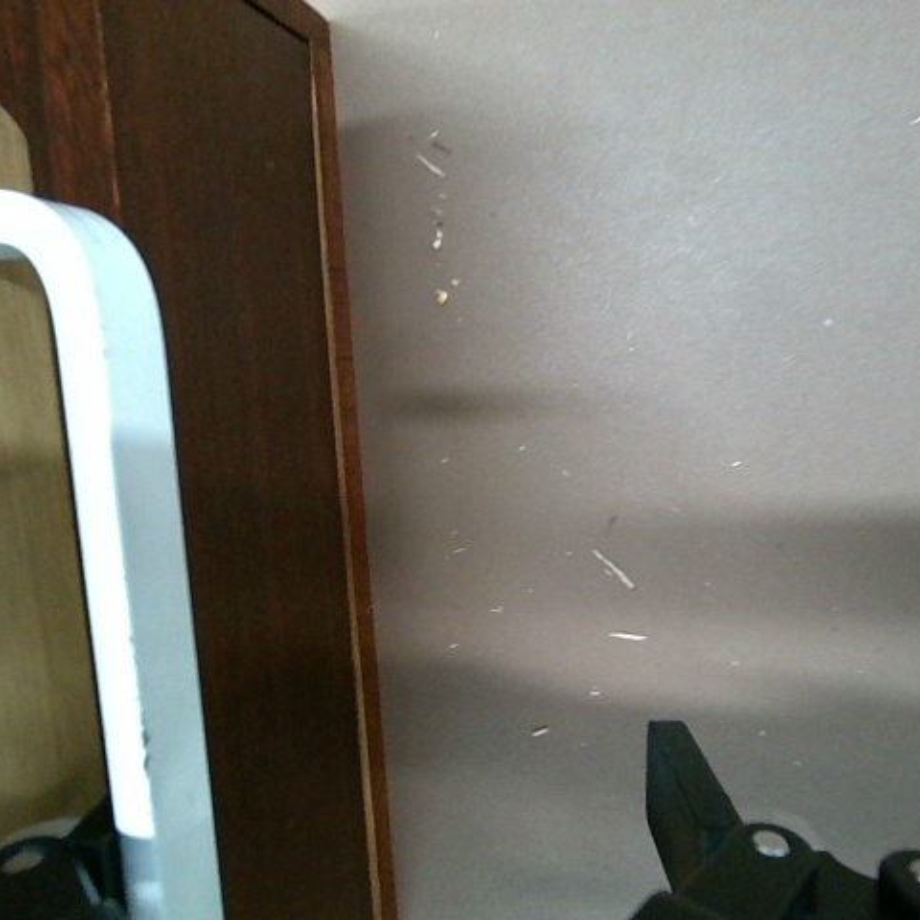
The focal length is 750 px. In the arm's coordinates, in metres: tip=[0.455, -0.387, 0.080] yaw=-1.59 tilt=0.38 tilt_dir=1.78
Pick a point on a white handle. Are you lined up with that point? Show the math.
White handle: pixel (92, 273)
Where the gripper would land: (547, 609)
Offset right in the picture ≈ -0.024 m
Offset up in the picture ≈ 0.101 m
Picture right, in the arm's axes = (cos(yaw), sin(yaw)) = (cos(-1.59), sin(-1.59)) = (-0.019, -1.000)
Picture up, in the arm's axes = (-sin(yaw), cos(yaw)) = (1.000, -0.019)
Move = offset right × picture right + offset up × picture up = -0.024 × (-0.019, -1.000) + 0.101 × (1.000, -0.019) = (0.101, 0.022) m
New position = tip + move = (0.455, -0.387) + (0.101, 0.022) = (0.556, -0.365) m
Distance to move = √(0.101² + 0.022²) = 0.103 m
Lined up (within 0.02 m)? 0.103 ≥ 0.02, so no
